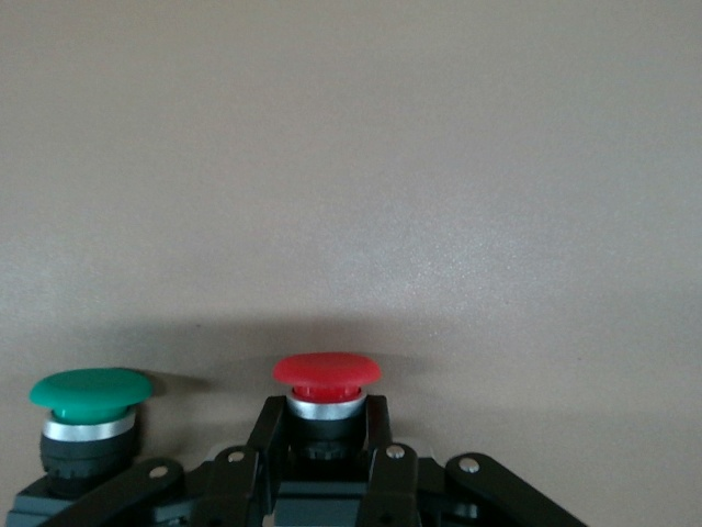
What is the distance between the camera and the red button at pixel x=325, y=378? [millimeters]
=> 144
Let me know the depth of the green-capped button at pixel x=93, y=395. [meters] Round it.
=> 0.15
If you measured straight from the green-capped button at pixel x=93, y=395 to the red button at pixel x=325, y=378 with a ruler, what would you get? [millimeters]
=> 85
